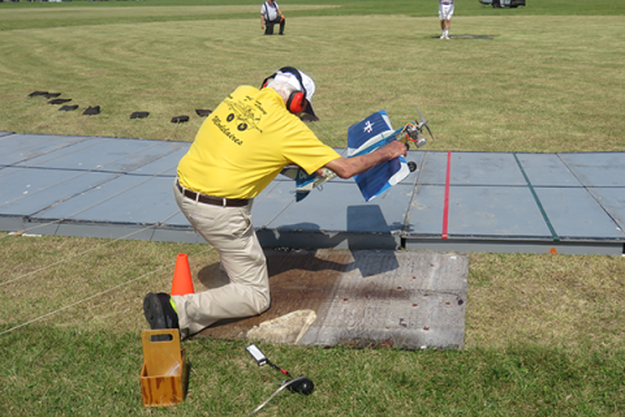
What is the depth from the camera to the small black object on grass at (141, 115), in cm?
1099.2
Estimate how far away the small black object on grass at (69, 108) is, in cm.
1165.6
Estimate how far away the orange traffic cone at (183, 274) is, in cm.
454.7
